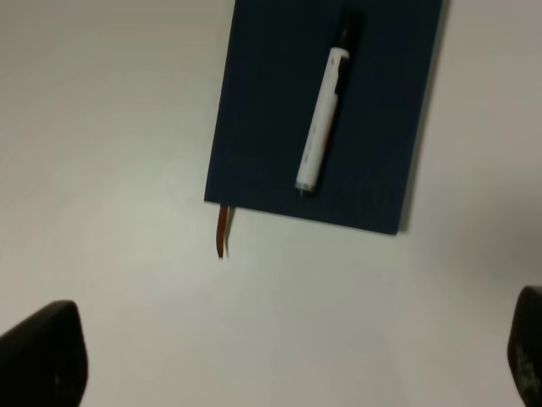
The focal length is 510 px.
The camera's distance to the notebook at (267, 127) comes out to 15.4 inches.
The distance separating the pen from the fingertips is 10.4 inches.
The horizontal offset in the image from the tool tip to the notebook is 0.3 inches to the left.
